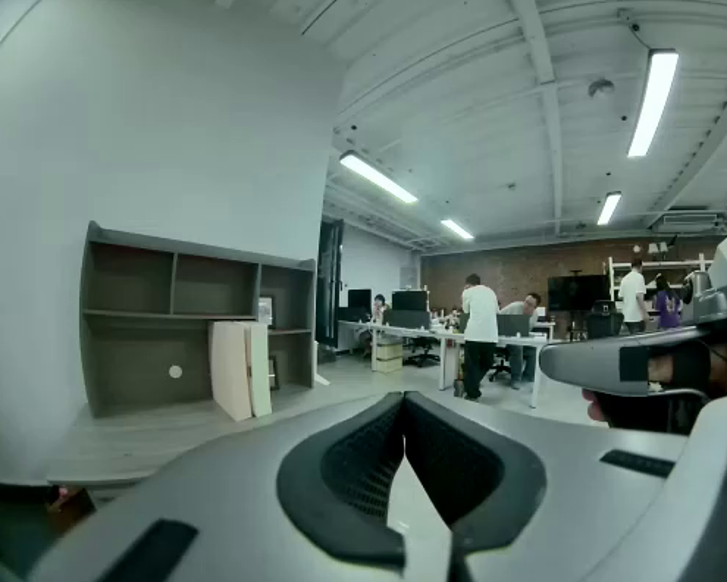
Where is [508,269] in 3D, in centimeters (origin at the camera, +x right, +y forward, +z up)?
(325.9, 431.3, 48.1)

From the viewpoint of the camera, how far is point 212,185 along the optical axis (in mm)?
806

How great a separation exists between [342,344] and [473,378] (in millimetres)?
2723

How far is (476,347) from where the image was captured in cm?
208.0

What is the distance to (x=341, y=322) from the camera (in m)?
3.926

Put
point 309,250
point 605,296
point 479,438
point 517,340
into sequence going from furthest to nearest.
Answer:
1. point 605,296
2. point 517,340
3. point 309,250
4. point 479,438

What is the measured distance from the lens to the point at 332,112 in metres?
1.198

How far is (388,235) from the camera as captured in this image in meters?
4.825

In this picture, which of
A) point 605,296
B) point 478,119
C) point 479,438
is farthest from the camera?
point 605,296

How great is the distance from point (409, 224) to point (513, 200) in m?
1.995

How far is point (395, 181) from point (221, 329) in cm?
224.9

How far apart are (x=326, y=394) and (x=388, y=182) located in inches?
85.97

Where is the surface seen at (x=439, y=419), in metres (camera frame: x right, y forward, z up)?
(0.028, 0.076, -0.051)

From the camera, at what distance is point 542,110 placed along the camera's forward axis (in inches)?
48.35

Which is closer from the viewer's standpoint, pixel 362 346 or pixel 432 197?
pixel 432 197

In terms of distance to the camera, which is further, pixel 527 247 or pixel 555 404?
pixel 527 247

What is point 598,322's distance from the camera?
1950mm

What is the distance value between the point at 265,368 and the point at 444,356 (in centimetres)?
236.5

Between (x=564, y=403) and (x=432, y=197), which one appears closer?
(x=564, y=403)

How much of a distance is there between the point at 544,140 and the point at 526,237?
3.112 meters

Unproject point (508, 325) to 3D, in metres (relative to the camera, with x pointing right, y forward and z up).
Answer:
(1.571, 2.078, -0.390)

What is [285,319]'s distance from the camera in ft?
3.484

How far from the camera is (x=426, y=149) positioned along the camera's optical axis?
216.0 cm
